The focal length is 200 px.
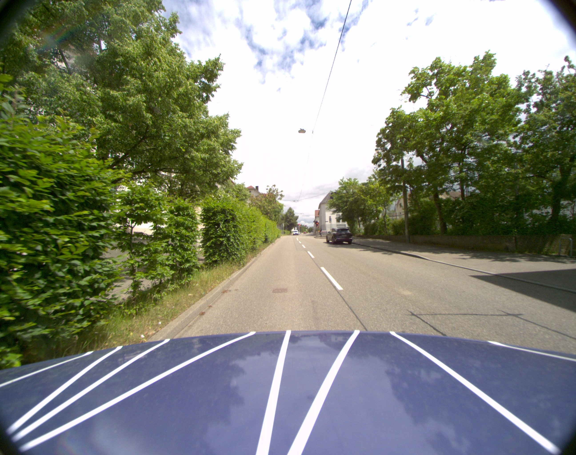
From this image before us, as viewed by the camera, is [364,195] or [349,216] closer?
[364,195]

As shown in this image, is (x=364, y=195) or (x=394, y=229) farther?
(x=364, y=195)

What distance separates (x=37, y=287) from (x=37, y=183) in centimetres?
86

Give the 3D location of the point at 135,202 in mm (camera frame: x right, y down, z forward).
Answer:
(-2479, -432, 3254)

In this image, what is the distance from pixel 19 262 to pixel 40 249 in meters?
0.20

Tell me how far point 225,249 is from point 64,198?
16.7ft

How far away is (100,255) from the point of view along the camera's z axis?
2.31m

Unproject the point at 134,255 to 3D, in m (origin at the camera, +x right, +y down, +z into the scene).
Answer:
(-2.75, 0.45, 3.59)

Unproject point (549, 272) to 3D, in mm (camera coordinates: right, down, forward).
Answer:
(7987, 1305, 6207)

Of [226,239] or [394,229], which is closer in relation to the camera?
[226,239]

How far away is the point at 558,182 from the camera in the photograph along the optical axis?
956 cm

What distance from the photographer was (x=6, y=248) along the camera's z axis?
1557mm

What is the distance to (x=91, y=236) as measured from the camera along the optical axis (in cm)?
219

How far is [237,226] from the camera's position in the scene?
24.9 feet

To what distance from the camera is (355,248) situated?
15425mm

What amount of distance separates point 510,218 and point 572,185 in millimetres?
2449

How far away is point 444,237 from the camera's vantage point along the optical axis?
531 inches

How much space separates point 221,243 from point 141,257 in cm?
333

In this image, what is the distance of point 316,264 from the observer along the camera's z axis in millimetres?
9338

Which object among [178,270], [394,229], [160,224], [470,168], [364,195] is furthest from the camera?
[364,195]

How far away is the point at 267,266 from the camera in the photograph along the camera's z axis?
363 inches

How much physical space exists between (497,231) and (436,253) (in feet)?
9.84

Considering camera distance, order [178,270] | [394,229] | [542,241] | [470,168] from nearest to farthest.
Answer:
1. [178,270]
2. [542,241]
3. [470,168]
4. [394,229]
